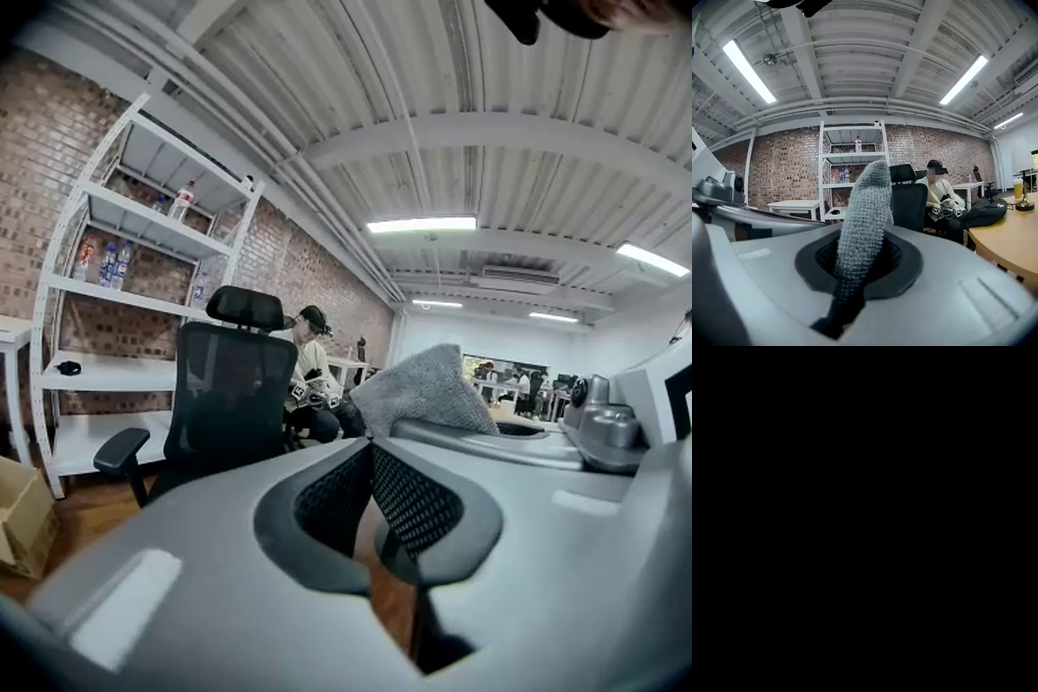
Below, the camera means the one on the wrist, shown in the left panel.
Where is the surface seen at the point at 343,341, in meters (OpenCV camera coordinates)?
(-0.042, -0.093, 3.980)

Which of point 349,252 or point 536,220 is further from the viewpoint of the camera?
point 349,252

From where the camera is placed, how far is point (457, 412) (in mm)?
106

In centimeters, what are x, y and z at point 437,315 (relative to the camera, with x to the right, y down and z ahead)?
(242.5, -81.5, 507.1)

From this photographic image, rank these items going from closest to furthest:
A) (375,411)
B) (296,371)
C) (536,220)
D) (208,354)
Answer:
(375,411) < (208,354) < (296,371) < (536,220)

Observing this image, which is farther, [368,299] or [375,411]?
[368,299]

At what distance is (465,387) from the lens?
10.9cm

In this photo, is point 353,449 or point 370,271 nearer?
point 353,449

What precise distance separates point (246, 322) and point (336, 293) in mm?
2686

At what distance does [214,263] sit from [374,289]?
357.3 cm

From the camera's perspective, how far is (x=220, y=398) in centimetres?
75.5

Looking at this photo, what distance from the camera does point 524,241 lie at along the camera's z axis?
82.54 inches

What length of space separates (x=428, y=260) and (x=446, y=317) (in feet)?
6.12

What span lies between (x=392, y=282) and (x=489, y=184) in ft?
9.57

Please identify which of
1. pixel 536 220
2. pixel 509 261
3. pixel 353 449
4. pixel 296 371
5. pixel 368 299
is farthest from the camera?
pixel 368 299

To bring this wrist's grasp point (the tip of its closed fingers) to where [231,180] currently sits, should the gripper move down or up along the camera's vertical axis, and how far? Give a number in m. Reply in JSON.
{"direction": "up", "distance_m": 1.103}

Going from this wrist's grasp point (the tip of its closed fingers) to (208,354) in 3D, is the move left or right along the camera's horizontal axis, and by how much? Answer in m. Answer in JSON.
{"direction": "left", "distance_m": 0.597}

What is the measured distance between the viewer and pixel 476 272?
3.63 metres

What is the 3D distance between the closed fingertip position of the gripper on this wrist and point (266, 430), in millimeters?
836

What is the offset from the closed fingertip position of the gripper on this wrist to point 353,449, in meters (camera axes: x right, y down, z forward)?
(-0.016, 0.001, -0.014)

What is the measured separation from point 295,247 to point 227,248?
1.51 m

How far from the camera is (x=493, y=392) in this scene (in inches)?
156.35

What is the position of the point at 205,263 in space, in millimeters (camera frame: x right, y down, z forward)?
(-1194, -678, 1499)

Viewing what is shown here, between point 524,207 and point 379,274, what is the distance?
9.394ft

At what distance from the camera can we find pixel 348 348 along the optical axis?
417.8 centimetres

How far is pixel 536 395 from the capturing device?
312.5 centimetres

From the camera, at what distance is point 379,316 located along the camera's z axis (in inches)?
214.78
